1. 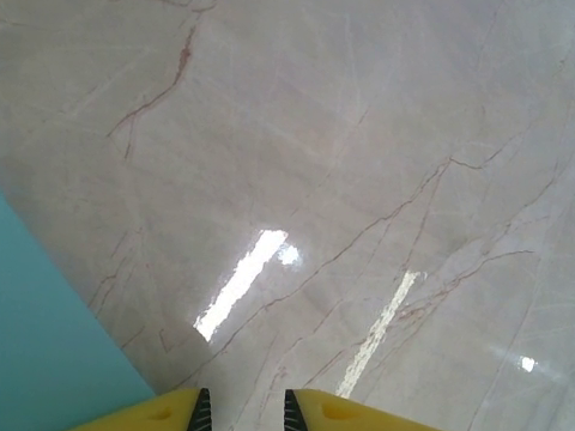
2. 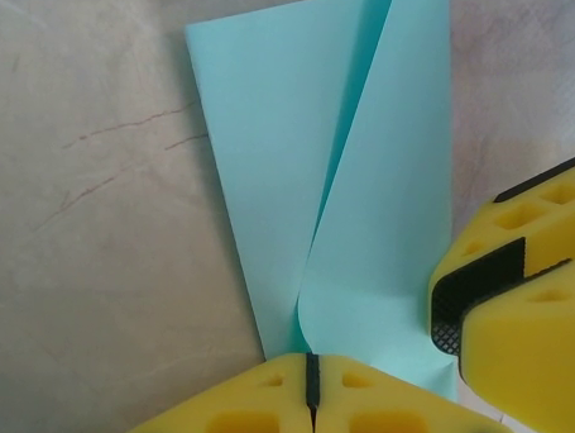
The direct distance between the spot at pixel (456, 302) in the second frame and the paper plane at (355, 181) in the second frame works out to 32 millimetres.
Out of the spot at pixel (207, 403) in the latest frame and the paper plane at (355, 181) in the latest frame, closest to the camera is the spot at pixel (207, 403) in the latest frame.
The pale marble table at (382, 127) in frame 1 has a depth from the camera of 131 millimetres.
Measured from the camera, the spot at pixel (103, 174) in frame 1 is 85 millimetres away.
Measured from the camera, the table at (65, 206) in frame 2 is 66 millimetres away.
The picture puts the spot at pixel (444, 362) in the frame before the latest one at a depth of 148 millimetres.
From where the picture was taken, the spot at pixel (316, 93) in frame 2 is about 93 millimetres away.
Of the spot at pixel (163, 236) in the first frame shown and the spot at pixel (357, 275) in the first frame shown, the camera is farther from the spot at pixel (357, 275) in the first frame shown.
